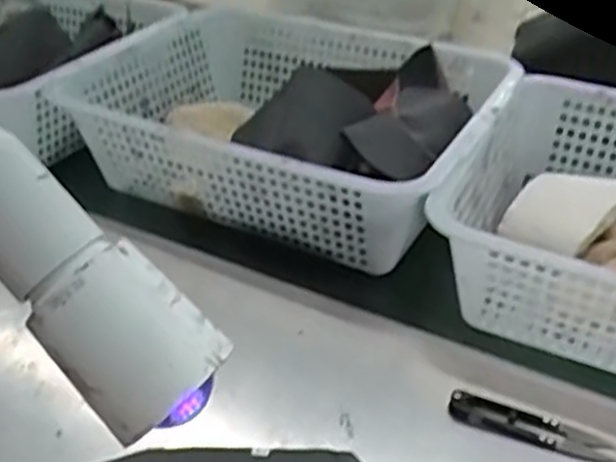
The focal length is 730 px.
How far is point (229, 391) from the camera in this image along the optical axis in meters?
0.480

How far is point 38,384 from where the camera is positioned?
49.8cm

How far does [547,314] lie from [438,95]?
11.79 inches

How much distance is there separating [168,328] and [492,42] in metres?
0.983

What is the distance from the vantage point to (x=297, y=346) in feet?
1.700

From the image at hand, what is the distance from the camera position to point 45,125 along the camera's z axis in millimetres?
717

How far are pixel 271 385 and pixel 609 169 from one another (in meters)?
0.439

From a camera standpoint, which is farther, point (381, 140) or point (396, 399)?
point (381, 140)

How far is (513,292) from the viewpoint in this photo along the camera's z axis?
1.734ft

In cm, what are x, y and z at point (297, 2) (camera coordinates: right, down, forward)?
(-1.5, -33.6, 107.3)

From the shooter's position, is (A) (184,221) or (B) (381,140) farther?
(A) (184,221)

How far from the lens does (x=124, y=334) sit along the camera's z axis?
0.775 feet

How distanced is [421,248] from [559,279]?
144 millimetres

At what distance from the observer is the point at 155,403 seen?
0.235 metres

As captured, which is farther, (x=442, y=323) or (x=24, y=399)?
(x=442, y=323)

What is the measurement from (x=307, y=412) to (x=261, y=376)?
4.0cm

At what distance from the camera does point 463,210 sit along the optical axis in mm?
580

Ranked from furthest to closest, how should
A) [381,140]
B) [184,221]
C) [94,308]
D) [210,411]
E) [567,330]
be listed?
[184,221], [381,140], [567,330], [210,411], [94,308]

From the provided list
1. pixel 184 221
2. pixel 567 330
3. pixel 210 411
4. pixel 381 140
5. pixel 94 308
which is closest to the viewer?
pixel 94 308

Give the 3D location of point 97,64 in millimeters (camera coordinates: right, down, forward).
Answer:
(-211, -167, 736)

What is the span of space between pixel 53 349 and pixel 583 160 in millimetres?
625

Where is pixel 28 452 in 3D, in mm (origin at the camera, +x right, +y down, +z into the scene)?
(-168, 133, 446)

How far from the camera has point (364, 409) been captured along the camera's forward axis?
47.8 cm
